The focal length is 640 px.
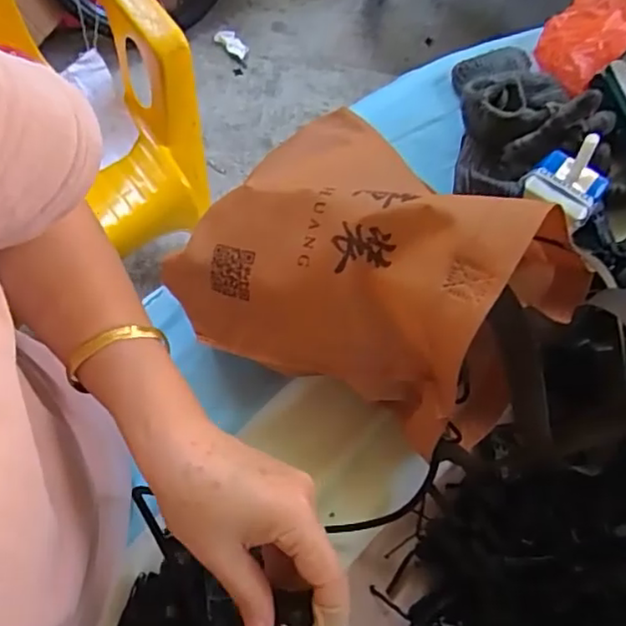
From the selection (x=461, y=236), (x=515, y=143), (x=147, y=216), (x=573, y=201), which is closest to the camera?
(x=461, y=236)

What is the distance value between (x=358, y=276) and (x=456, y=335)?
0.236ft

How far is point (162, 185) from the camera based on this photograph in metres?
1.06

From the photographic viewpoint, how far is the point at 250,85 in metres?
1.73

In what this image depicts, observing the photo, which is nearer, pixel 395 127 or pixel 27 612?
pixel 27 612

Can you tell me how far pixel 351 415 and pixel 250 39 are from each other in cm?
146.7

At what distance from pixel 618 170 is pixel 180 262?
0.41 metres

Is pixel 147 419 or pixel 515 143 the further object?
pixel 515 143

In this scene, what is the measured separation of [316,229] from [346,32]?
1.57 m

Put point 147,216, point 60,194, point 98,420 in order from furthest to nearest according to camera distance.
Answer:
1. point 147,216
2. point 98,420
3. point 60,194

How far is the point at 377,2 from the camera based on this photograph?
183.1 centimetres

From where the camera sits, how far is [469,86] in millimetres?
595

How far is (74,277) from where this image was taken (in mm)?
351

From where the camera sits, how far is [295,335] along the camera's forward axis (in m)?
0.44

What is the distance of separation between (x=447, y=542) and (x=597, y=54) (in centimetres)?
44.4

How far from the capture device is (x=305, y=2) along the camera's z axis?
6.160 ft

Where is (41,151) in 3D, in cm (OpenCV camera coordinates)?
(-11.8, -7.0, 27.0)

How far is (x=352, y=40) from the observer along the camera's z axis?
5.928ft

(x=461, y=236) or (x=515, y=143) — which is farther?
(x=515, y=143)

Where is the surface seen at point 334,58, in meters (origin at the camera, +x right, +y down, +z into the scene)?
(0.053, -0.686, 1.785)

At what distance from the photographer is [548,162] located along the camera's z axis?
503 mm

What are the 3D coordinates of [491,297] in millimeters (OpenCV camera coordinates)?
(99, -8, 370)

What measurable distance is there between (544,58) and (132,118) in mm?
721
